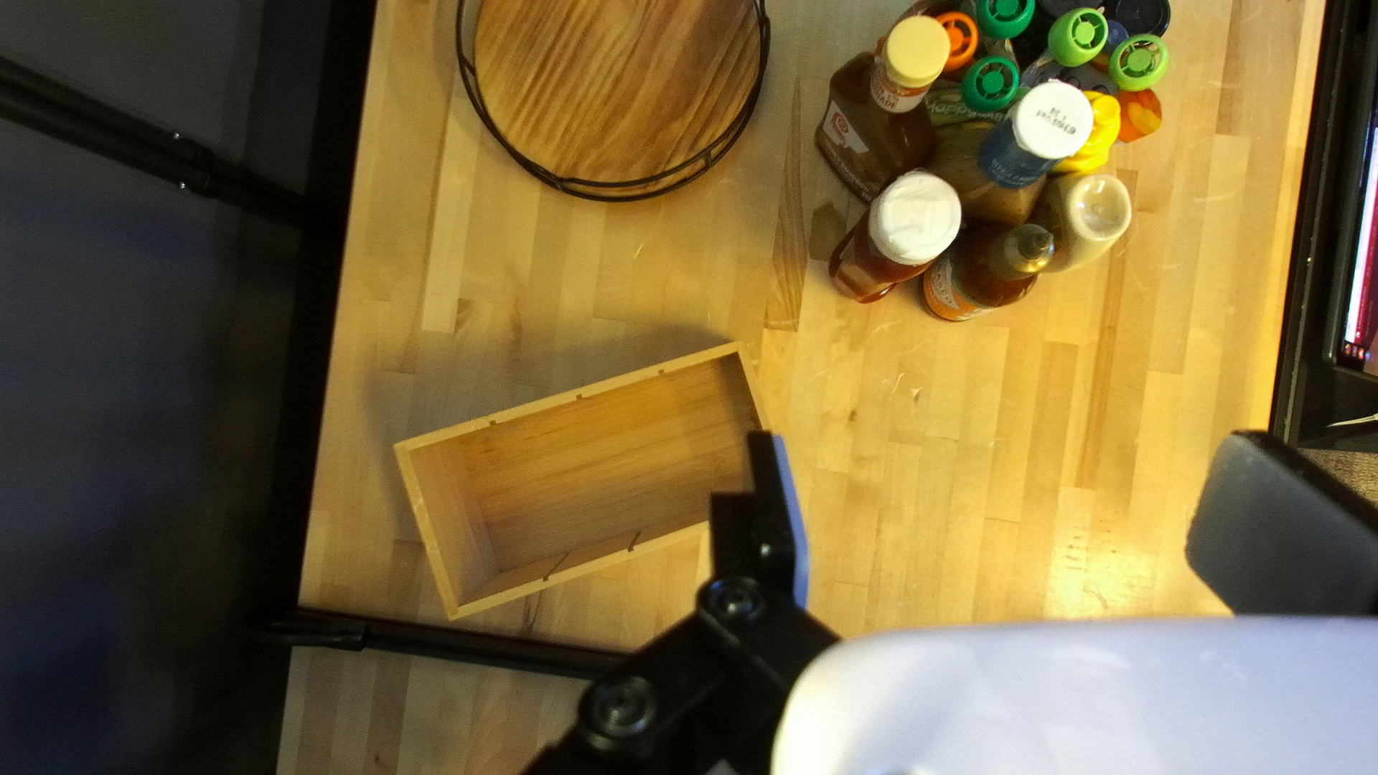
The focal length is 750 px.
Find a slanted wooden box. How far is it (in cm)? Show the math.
Location: (557, 485)
Edges: (421, 532), (762, 424)
Size in the image = sqrt((762 - 421)^2 + (532 - 424)^2) = 358 px
Actual size: about 26.8 cm
Distance = focal length * actual size / size in the image = 750 * 26.8 / 358 = 56.1 cm
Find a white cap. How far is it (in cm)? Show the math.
Location: (916, 208)
Edges: (881, 250), (951, 186)
Size in the image = sqrt((951 - 881)^2 + (250 - 186)^2) = 95 px
Actual size: about 5.8 cm
Distance = focal length * actual size / size in the image = 750 * 5.8 / 95 = 45.8 cm
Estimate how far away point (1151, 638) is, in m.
0.079
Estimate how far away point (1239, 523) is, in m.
0.139
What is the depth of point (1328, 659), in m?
0.076
